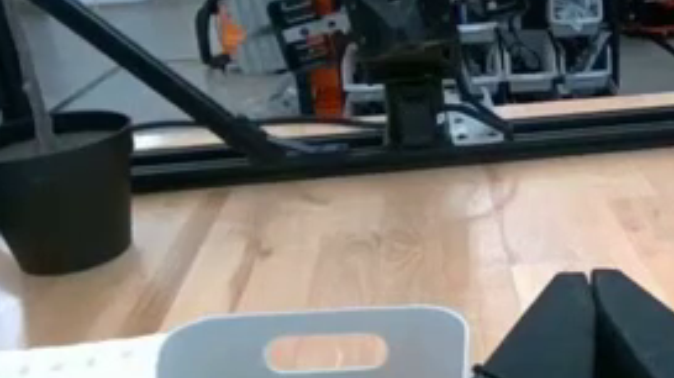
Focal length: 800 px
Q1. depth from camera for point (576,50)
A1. About 215.6cm.

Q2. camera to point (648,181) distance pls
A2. About 66.0cm.

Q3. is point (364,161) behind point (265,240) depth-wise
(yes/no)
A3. Yes.

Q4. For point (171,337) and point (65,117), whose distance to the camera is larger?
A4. Point (65,117).

